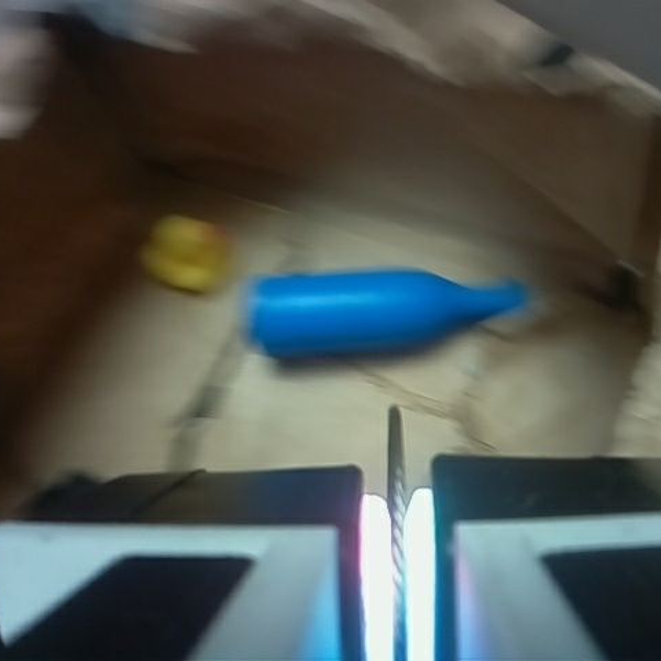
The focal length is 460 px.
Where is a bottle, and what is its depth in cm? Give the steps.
Location: (366, 310)
Edge pixels: (247, 319), (526, 303)
Apparent size = √((526 − 247)² + (319 − 303)²) = 279 px
Actual size ≈ 11.1 cm
Depth = focal length × actual size ÷ apparent size = 460 × 11.1 ÷ 279 = 18.3 cm
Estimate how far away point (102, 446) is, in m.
0.18
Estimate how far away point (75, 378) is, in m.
0.19
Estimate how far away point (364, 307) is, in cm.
17.0
